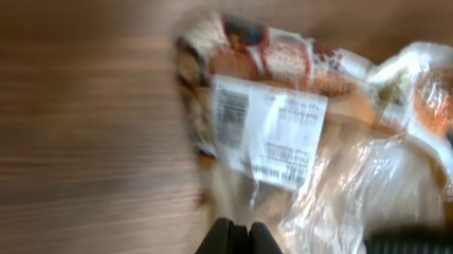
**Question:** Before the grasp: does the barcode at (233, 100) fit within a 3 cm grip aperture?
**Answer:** yes

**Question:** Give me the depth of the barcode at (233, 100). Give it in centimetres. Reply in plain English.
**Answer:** From the lens, the barcode at (233, 100) is about 17.3 cm away.

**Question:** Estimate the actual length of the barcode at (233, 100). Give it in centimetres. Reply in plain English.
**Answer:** The physical length of the barcode at (233, 100) comes to roughly 2.8 cm.

